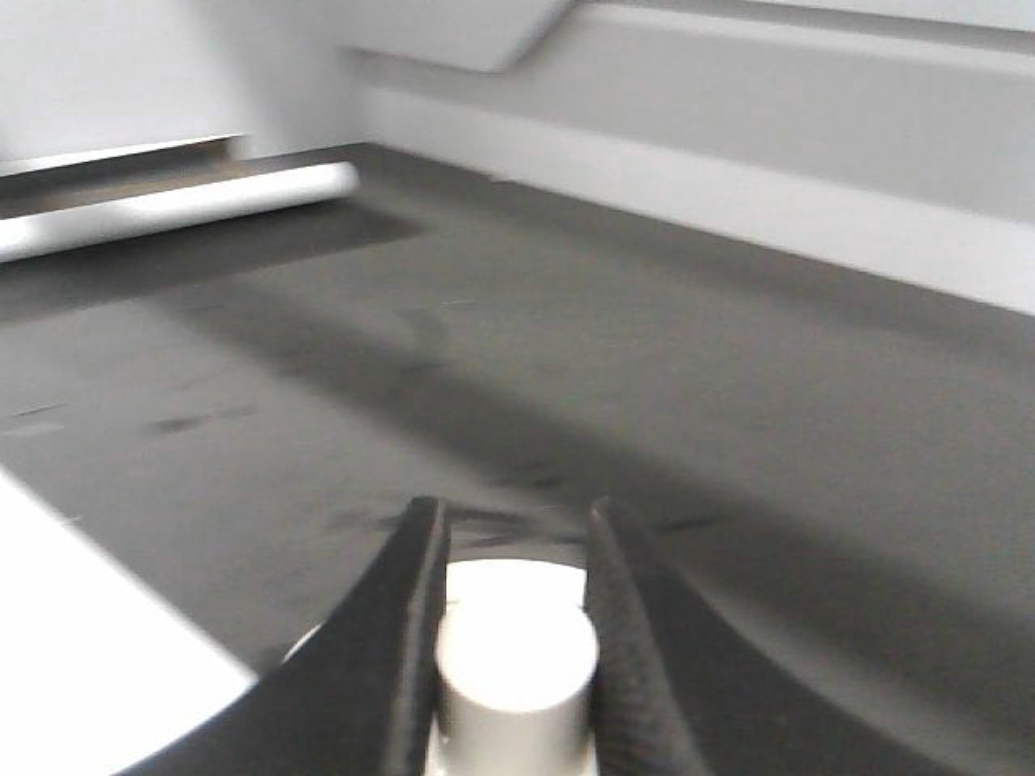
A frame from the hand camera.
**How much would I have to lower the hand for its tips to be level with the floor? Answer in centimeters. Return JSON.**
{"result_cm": 18.5}

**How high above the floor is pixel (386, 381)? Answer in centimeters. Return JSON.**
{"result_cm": 0.0}

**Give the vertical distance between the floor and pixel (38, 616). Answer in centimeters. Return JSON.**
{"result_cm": 2.0}

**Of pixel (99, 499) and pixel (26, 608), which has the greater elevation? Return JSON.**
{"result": "pixel (26, 608)"}

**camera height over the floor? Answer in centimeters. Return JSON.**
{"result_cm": 26.7}

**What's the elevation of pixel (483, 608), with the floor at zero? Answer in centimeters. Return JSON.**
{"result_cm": 19.2}

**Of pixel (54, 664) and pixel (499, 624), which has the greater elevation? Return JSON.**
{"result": "pixel (499, 624)"}

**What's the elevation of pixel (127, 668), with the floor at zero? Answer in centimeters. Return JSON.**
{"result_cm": 2.0}

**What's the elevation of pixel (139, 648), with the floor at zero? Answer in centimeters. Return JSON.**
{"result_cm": 2.1}

